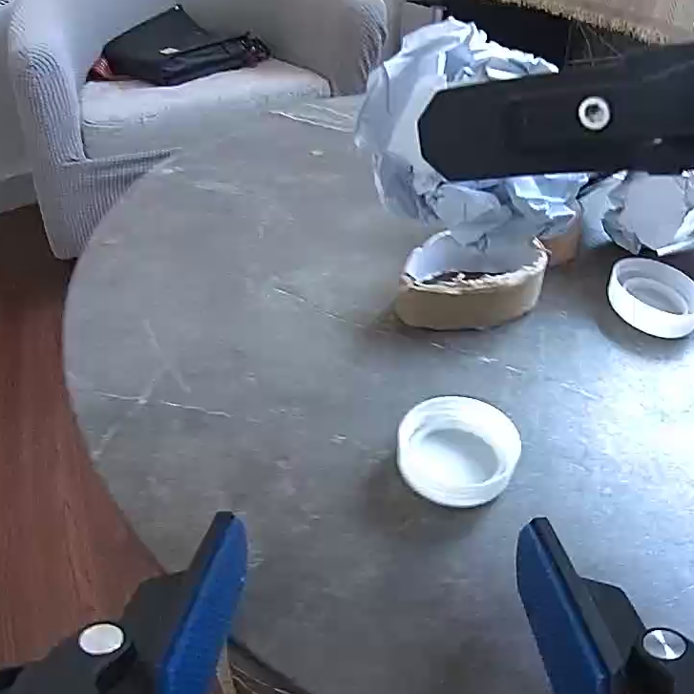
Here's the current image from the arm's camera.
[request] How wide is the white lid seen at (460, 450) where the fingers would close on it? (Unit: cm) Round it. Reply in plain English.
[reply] The real-world width of the white lid seen at (460, 450) is close to 3 centimeters.
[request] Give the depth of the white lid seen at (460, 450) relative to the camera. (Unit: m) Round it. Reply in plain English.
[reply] From the viewpoint of this photo, the white lid seen at (460, 450) is 0.16 meters away.
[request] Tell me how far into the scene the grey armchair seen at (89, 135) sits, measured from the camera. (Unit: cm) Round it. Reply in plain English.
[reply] Seen from the camera, the grey armchair seen at (89, 135) lies at a depth of 86 centimeters.
